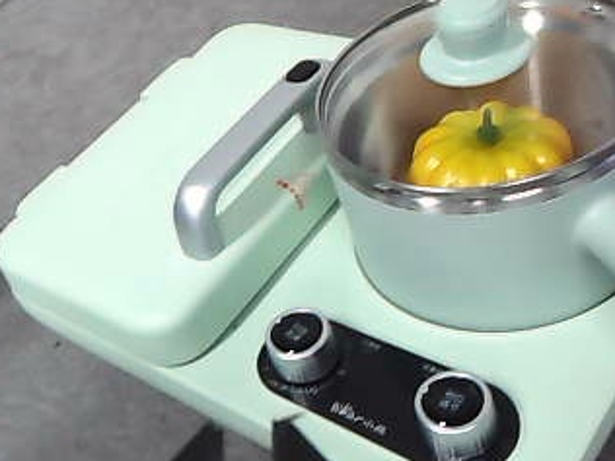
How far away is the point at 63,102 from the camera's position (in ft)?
2.578

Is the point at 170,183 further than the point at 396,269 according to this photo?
Yes

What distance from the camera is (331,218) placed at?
0.508 metres

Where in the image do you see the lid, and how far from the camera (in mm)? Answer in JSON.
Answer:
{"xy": [493, 72], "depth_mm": 389}

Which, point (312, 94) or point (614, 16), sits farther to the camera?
point (312, 94)

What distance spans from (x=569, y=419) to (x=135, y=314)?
0.213 m

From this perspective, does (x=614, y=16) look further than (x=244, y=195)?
No

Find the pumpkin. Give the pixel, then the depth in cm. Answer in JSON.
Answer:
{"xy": [493, 146], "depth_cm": 43.9}

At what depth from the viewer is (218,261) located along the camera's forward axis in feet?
1.500

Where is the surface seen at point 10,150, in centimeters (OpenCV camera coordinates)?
(-25.9, -7.0, 75.1)

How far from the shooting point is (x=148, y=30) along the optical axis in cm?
84.1

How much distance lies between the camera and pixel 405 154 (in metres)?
0.459

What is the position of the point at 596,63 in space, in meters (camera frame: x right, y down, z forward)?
(0.136, -0.079, 0.431)

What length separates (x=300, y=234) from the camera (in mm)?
494

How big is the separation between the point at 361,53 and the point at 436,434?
19.5cm

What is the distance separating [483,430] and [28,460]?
0.276m

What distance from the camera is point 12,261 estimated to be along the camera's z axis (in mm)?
502

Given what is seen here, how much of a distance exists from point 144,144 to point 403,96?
178 millimetres

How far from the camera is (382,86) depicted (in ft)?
1.493
